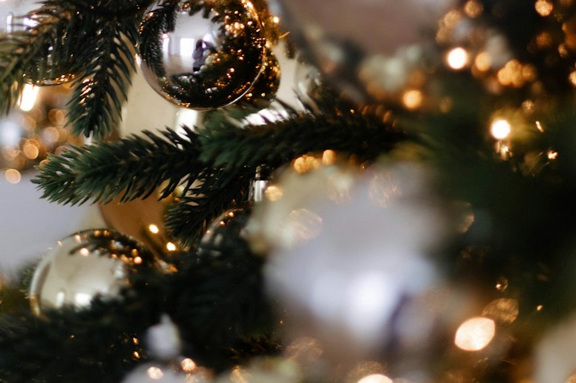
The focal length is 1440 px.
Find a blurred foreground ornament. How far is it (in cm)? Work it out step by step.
Location: (361, 269)
Endpoints: (347, 373), (365, 173)
Size in the image = sqrt((365 - 347)^2 + (373 - 173)^2) = 201 px
Physical size ≈ 7.5 cm
Depth = focal length * physical size / size in the image = 1440 * 7.5 / 201 = 53.7 cm
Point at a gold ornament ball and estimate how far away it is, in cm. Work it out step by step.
Location: (85, 269)
Endpoints: (28, 294), (142, 244)
Size in the image = sqrt((142 - 28)^2 + (294 - 244)^2) = 124 px
Physical size ≈ 6.3 cm
Depth = focal length * physical size / size in the image = 1440 * 6.3 / 124 = 73.2 cm
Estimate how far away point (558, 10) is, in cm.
57.3
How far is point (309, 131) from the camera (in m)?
0.657
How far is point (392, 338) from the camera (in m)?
0.536
